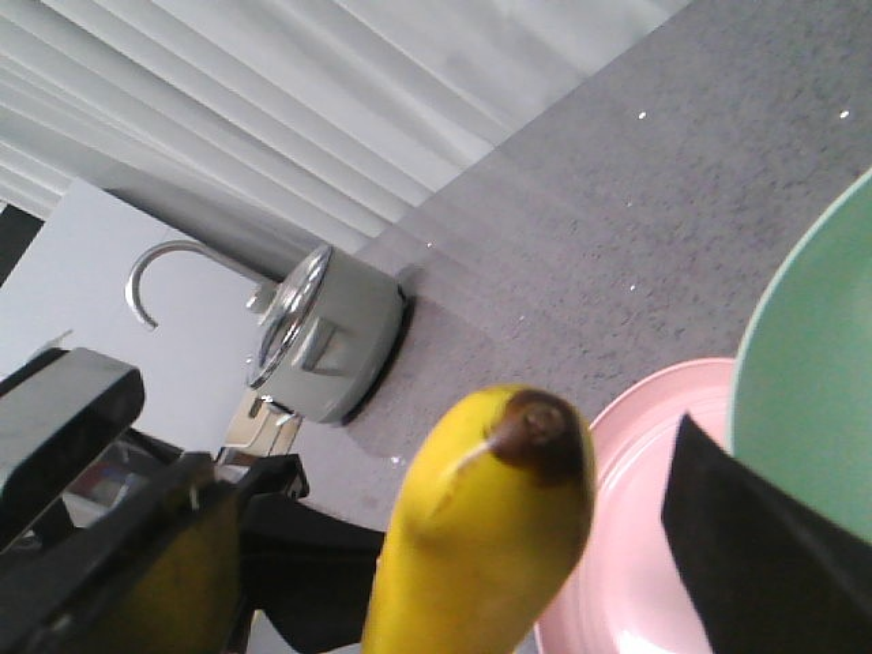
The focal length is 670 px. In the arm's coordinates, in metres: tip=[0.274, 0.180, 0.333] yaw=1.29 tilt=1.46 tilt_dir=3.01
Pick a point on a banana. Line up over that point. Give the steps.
Banana: pixel (488, 527)
Where the gripper would land: (449, 495)
Offset right in the image ≈ 0.006 m
Offset up in the image ≈ -0.010 m
Image right, in the arm's axes = (cos(yaw), sin(yaw)) = (cos(1.29), sin(1.29)) = (0.277, 0.961)
Image up, in the arm's axes = (-sin(yaw), cos(yaw)) = (-0.961, 0.277)
Move = offset right * image right + offset up * image up = 0.006 * (0.277, 0.961) + (-0.010) * (-0.961, 0.277) = (0.011, 0.003) m
Target = tip + move = (0.274, 0.180) + (0.011, 0.003) = (0.285, 0.183) m
Length of the move = sqrt(0.011^2 + 0.003^2) = 0.011 m
Lined up to begin with (within 0.02 m)? 0.011 < 0.02, so yes
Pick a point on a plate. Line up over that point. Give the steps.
Plate: pixel (621, 602)
Where the gripper would land: (449, 495)
Offset right in the image ≈ -0.136 m, ignoring height (the point only appears right of the landing spot because of the viewpoint)
Offset up in the image ≈ 0.149 m, ignoring height (the point only appears below the landing spot because of the viewpoint)
Image right, in the arm's axes = (cos(yaw), sin(yaw)) = (cos(1.29), sin(1.29)) = (0.277, 0.961)
Image up, in the arm's axes = (-sin(yaw), cos(yaw)) = (-0.961, 0.277)
Move = offset right * image right + offset up * image up = -0.136 * (0.277, 0.961) + 0.149 * (-0.961, 0.277) = (-0.181, -0.089) m
Target = tip + move = (0.274, 0.180) + (-0.181, -0.089) = (0.093, 0.091) m
Length of the move = sqrt((-0.181)^2 + (-0.089)^2) = 0.202 m
Lined up to begin with (within 0.02 m)? 0.202 >= 0.02, so no
